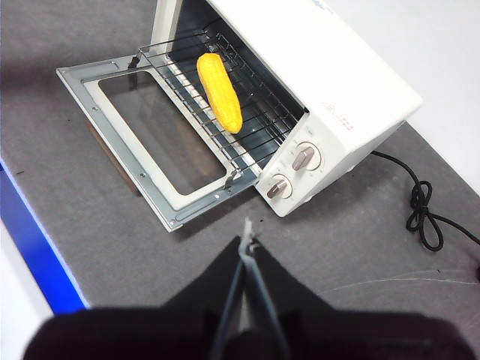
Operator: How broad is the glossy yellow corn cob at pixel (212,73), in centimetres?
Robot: 3.8 centimetres
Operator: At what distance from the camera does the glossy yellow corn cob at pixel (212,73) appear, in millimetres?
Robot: 481 millimetres
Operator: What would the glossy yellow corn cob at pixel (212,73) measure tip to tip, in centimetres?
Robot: 12.6 centimetres
